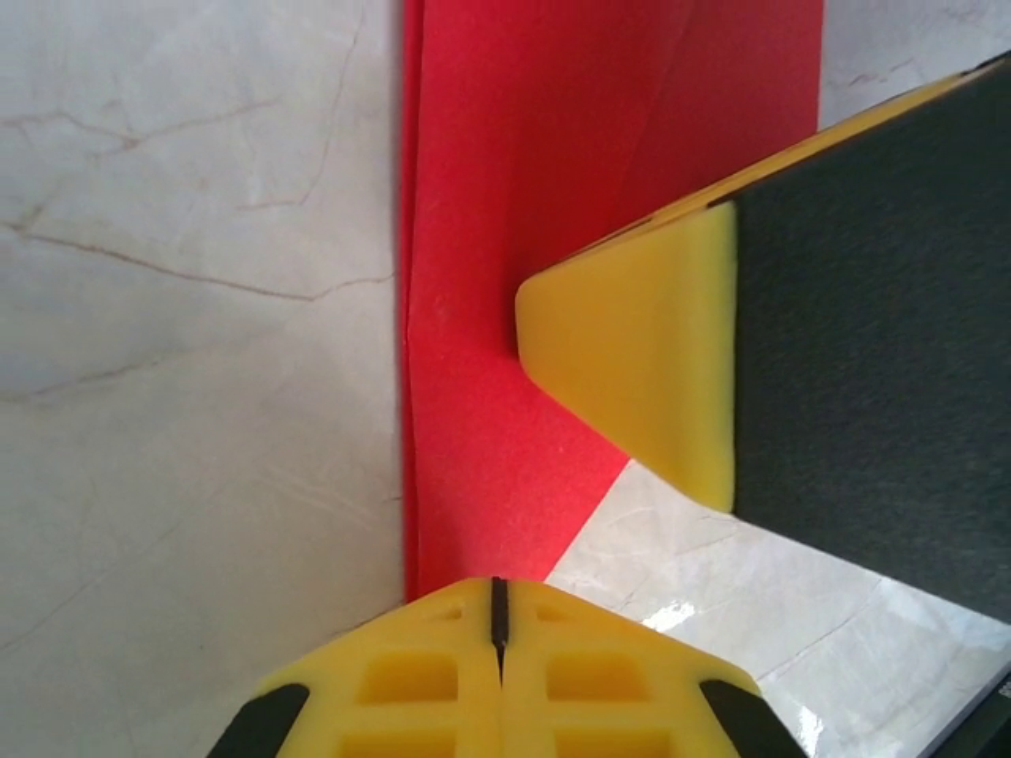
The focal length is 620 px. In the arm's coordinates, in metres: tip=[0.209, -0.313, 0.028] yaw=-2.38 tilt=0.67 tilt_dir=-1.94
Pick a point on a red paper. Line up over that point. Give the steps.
Red paper: at (574, 114)
Going straight down, the gripper lands at: (462, 585)
Gap right in the image ≈ 0.020 m
Gap up in the image ≈ 0.075 m
Image right, in the arm's axes = (cos(yaw), sin(yaw)) = (cos(-2.38), sin(-2.38)) = (-0.724, -0.690)
Image up, in the arm's axes = (-sin(yaw), cos(yaw)) = (0.690, -0.724)
Move = gap right × image right + gap up × image up = 0.020 × (-0.724, -0.690) + 0.075 × (0.690, -0.724) = (0.037, -0.068) m
Goal = tip + move = (0.209, -0.313) + (0.037, -0.068) = (0.246, -0.381) m
Distance to move = √(0.037² + (-0.068)²) = 0.077 m
Already lined up (within 0.02 m)? 0.077 ≥ 0.02, so no
